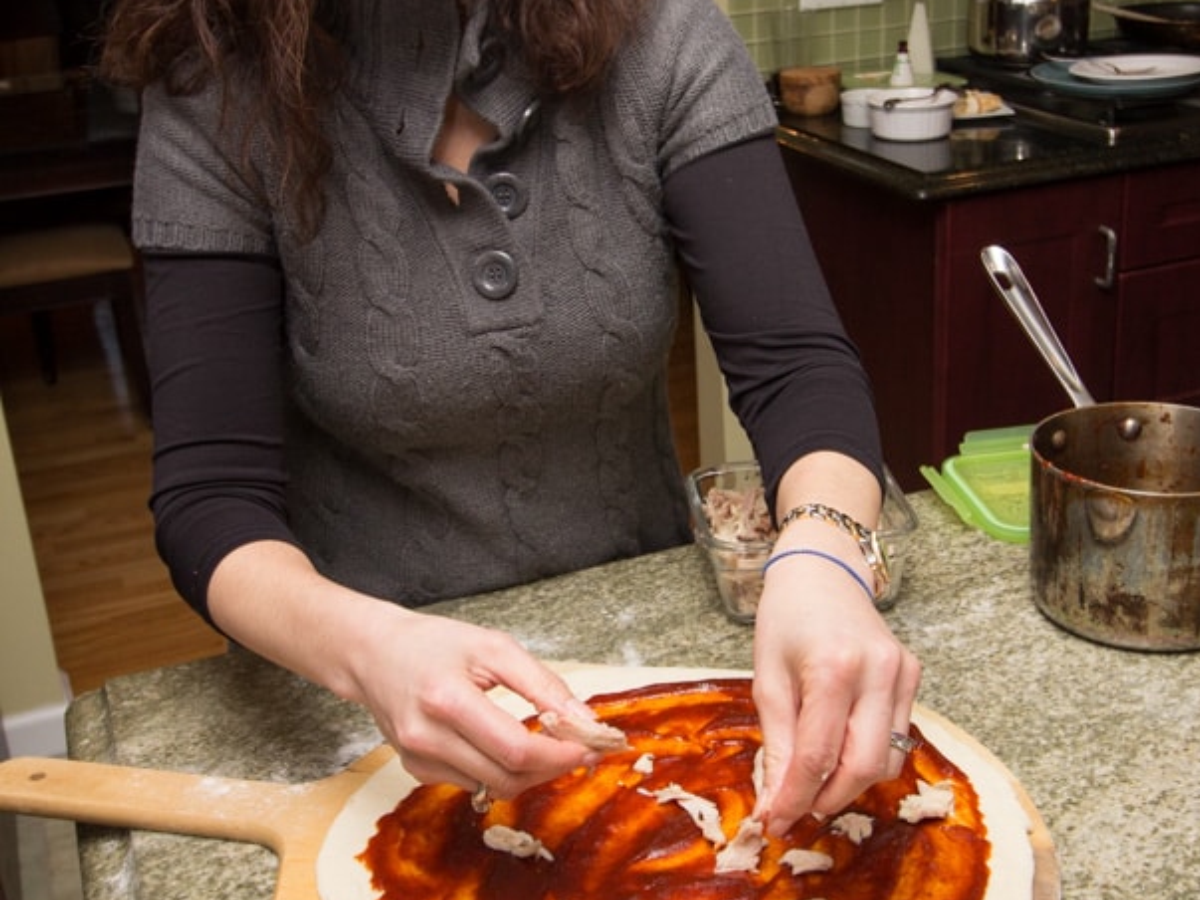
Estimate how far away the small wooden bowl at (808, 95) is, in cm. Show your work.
Edge pixels: (777, 91), (841, 91)
True size ≈ 10.5 cm
Apparent size = 841 - 777 = 64 px
Focal length ≈ 1510 px
Distance = focal length × true size / apparent size = 1510 × 10.5 / 64 = 247.7 cm
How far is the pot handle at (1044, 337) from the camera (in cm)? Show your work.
Edge pixels: (987, 246), (1090, 406)
True size ≈ 13.9 cm
Apparent size = √((1090 - 987)² + (406 - 246)²) = 190 px
Distance = focal length × true size / apparent size = 1510 × 13.9 / 190 = 110.5 cm
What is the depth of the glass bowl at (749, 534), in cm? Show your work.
Edge pixels: (692, 528), (915, 528)
True size ≈ 15.5 cm
Apparent size = 915 - 692 = 223 px
Distance = focal length × true size / apparent size = 1510 × 15.5 / 223 = 105.0 cm
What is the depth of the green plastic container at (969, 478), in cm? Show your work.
Edge pixels: (1008, 428), (1008, 544)
True size ≈ 9.3 cm
Apparent size = 544 - 428 = 116 px
Distance = focal length × true size / apparent size = 1510 × 9.3 / 116 = 121.1 cm
